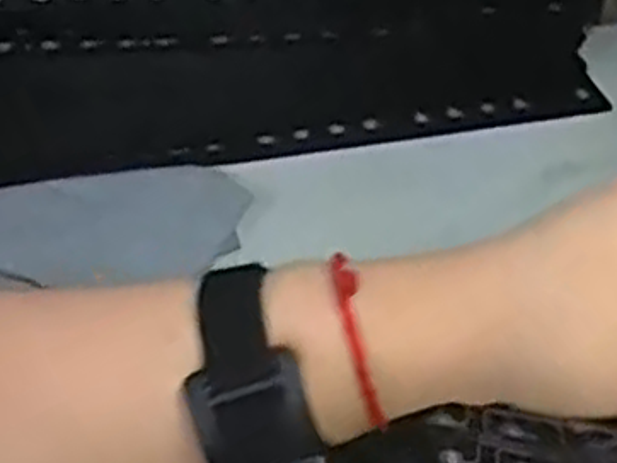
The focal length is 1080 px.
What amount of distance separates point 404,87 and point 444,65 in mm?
25

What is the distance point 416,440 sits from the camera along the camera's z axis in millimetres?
407

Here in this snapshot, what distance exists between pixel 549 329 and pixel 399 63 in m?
0.290

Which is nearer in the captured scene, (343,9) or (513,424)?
(513,424)

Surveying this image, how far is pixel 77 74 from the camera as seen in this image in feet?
1.753

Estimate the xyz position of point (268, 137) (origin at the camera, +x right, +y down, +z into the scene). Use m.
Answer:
(-0.021, -0.050, 0.566)

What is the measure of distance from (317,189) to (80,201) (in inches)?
4.96

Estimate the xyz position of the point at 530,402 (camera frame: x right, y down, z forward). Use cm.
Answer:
(6.6, 5.1, 33.3)

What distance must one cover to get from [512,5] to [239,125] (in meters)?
0.166

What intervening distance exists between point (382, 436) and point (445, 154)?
0.695ft

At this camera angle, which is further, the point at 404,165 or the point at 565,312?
the point at 404,165

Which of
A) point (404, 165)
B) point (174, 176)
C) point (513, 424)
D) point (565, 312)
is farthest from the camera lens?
point (404, 165)

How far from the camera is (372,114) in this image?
0.589 metres

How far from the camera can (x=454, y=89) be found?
59.8cm

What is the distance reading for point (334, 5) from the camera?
58.1 cm

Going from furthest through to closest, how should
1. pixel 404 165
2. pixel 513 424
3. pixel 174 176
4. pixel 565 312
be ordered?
pixel 404 165 → pixel 174 176 → pixel 513 424 → pixel 565 312

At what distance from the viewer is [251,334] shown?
33.3 cm

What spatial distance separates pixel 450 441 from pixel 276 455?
92mm

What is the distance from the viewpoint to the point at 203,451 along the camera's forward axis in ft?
1.133

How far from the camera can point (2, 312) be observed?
351mm

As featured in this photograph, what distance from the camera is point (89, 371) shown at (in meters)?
0.331

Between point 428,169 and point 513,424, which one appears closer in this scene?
point 513,424

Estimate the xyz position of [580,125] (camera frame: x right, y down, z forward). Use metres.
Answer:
(0.148, -0.059, 0.605)
